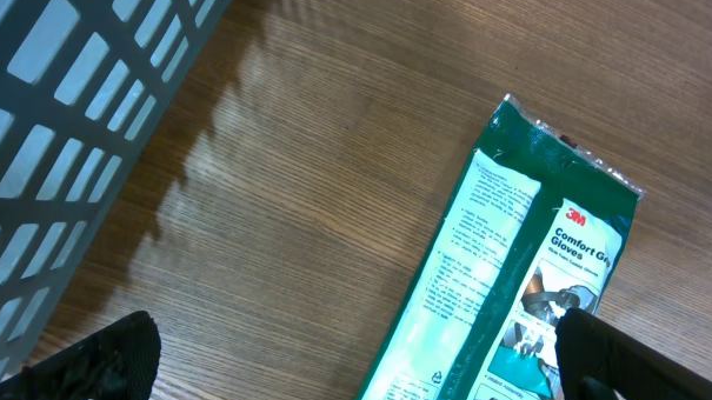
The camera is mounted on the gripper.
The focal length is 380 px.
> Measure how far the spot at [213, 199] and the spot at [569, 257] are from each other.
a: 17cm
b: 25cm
b
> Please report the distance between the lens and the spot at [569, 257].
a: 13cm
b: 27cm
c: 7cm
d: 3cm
b
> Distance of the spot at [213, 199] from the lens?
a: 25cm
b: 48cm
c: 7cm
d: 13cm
a
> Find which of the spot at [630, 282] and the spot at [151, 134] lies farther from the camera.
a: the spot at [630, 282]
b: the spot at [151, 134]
a
